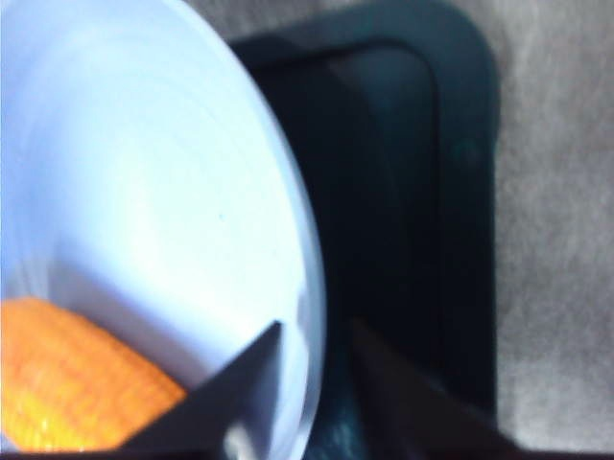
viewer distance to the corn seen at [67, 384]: 15.2 centimeters
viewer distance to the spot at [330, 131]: 12.5 centimeters
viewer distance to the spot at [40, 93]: 17.7 centimeters
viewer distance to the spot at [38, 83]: 17.5 centimeters
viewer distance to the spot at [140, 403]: 14.6 centimeters
